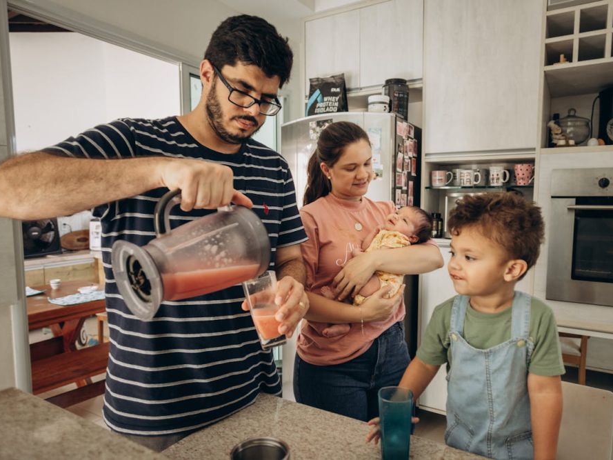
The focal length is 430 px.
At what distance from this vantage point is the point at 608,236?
225 centimetres

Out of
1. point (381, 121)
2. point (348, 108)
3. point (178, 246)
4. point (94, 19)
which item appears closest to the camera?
point (178, 246)

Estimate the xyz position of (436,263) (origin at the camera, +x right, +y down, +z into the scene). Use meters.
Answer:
(0.49, 0.12, 1.62)

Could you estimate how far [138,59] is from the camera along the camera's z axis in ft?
16.6

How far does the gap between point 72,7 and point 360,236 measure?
73.9 inches

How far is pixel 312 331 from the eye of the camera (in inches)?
58.7

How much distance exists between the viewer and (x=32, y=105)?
16.9 ft

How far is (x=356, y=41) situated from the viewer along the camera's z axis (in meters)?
3.07

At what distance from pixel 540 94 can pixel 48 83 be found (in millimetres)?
5377

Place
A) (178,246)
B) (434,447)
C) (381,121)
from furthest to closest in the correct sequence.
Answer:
1. (381,121)
2. (434,447)
3. (178,246)

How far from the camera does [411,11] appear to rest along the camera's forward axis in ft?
9.33

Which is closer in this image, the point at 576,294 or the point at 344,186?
the point at 344,186

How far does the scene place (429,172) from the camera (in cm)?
295

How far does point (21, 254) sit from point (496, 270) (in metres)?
2.13

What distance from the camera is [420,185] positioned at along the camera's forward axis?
3.02 m

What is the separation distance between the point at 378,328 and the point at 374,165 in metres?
1.44

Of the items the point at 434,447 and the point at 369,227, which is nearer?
the point at 434,447

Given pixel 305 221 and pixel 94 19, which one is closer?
pixel 305 221

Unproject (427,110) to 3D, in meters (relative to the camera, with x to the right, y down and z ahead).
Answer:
(0.78, -0.78, 2.80)

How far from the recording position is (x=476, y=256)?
1.15 meters

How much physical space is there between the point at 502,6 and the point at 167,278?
2678mm

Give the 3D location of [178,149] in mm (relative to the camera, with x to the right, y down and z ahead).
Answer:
(-331, -208, 1116)

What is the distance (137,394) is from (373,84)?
8.55ft
